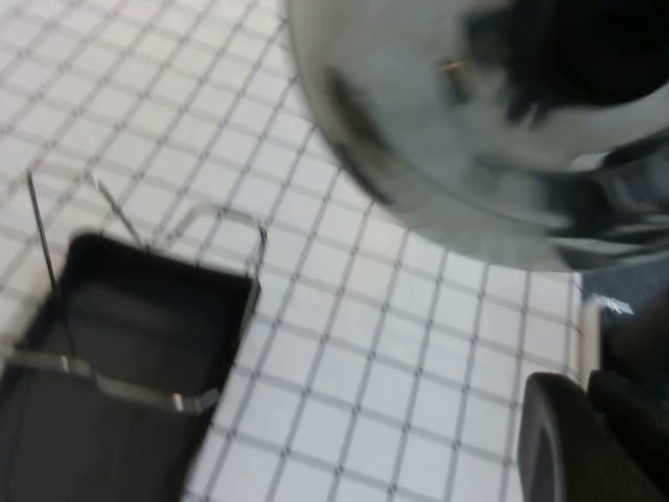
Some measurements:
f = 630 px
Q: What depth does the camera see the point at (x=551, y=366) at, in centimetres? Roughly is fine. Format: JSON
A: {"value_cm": 54}
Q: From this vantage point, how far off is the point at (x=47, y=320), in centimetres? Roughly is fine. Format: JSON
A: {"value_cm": 48}
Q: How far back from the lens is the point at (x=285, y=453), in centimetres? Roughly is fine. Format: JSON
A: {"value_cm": 45}
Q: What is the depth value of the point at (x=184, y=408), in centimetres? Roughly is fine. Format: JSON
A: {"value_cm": 46}
